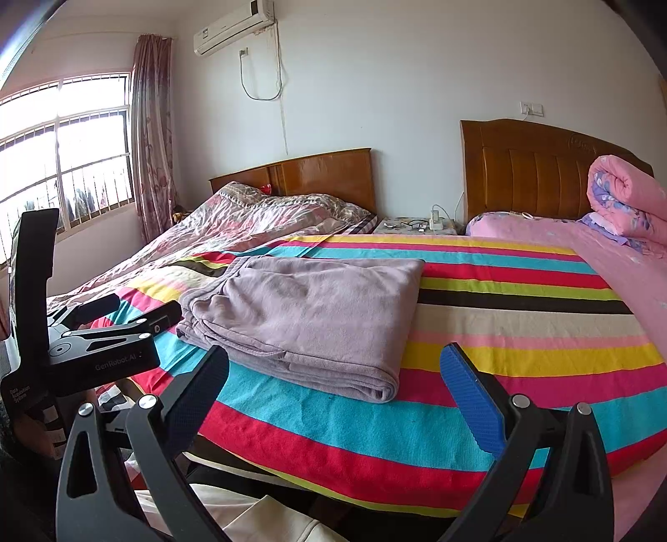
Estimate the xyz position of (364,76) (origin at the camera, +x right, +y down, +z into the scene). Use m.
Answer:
(0.200, -1.367, 1.380)

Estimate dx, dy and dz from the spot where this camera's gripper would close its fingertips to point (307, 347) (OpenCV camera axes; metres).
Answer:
(-0.029, 0.035, 0.120)

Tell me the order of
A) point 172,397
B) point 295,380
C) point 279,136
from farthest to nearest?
point 279,136 → point 295,380 → point 172,397

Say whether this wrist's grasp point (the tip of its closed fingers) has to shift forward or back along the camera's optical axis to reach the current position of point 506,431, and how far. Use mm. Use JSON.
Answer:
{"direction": "back", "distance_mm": 75}

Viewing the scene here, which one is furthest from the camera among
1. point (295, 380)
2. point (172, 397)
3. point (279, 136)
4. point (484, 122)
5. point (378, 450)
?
point (279, 136)

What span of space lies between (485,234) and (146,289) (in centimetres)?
129.7

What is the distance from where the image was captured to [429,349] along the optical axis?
280mm

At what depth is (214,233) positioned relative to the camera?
1.65 meters

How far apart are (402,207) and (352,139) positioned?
59.2cm

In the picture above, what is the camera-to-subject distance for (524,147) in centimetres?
111.0

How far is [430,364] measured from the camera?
25.7cm

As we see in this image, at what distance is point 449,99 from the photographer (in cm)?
126.2

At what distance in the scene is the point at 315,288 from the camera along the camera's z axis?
357mm

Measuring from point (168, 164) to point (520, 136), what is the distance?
2.94 metres

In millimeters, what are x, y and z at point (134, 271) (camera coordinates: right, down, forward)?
(-1169, -22, 1167)

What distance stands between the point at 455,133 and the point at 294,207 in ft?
3.85

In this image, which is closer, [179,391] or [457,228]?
[179,391]

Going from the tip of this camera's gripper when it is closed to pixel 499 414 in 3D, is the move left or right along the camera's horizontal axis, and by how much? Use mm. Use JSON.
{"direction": "right", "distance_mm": 50}

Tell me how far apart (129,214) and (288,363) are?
2468mm

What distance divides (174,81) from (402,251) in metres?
3.07

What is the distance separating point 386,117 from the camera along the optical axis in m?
1.47

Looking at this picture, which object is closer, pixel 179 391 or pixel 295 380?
pixel 179 391

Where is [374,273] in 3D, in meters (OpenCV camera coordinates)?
(0.056, -0.003, 0.373)

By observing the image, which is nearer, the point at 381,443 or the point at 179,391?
the point at 179,391

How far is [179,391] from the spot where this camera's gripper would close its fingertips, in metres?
0.08

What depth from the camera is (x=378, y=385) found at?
213mm

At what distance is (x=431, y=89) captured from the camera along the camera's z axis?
1.27 meters
